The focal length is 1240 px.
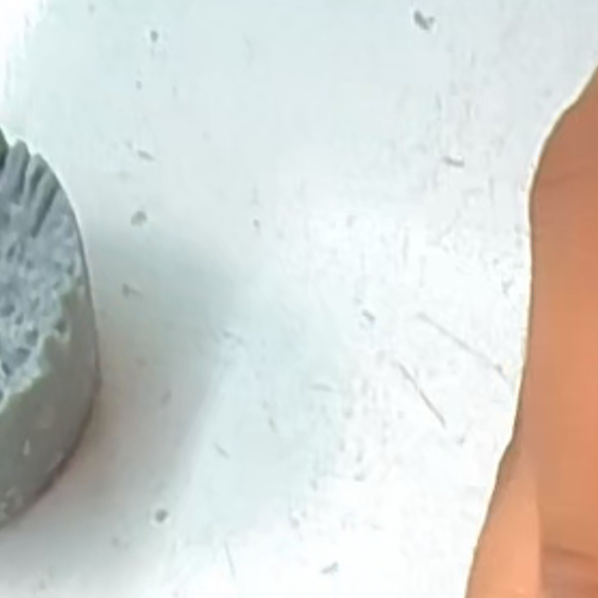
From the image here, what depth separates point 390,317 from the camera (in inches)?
7.17

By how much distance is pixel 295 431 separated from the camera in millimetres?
173

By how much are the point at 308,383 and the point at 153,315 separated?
0.081 ft

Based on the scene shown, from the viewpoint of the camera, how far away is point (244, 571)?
16.3cm

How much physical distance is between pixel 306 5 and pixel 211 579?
99 millimetres

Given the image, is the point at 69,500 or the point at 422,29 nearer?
the point at 69,500

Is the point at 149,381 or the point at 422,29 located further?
the point at 422,29

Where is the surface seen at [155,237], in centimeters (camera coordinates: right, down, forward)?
(-2.1, -0.9, 18.5)

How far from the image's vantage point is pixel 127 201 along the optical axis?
18.8 centimetres

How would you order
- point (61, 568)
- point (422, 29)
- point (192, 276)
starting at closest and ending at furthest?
point (61, 568)
point (192, 276)
point (422, 29)

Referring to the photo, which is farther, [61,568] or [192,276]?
[192,276]

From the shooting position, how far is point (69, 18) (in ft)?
0.67

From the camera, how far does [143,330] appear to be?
0.18 m

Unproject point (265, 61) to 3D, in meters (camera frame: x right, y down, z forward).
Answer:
(-0.006, -0.039, 0.203)

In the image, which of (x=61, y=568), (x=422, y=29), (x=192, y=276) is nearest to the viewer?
(x=61, y=568)

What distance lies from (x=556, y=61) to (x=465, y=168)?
27 mm

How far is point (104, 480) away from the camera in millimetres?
167

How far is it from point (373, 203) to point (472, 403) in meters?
0.04

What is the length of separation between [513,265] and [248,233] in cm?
4.0

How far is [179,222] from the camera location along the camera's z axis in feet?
0.62

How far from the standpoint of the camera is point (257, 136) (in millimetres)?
196

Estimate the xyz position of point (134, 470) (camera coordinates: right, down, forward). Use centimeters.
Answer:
(-2.2, 2.3, 16.8)

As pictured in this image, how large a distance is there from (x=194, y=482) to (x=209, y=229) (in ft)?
0.13
